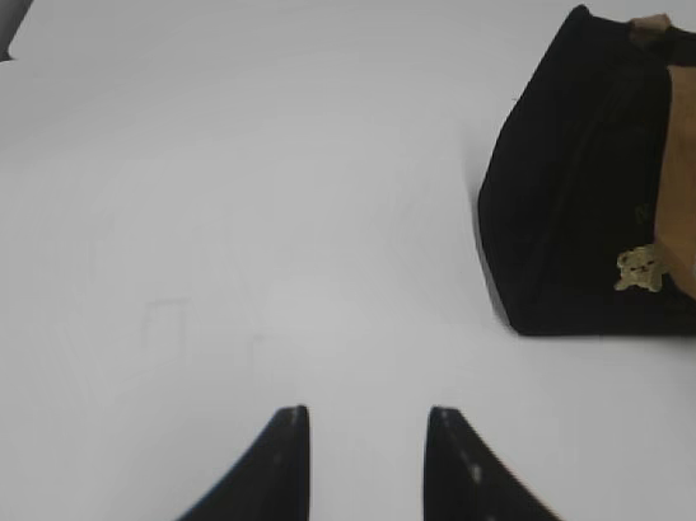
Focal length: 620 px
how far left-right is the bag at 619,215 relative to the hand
Right: 15.2 centimetres.
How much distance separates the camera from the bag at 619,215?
37.6 centimetres.
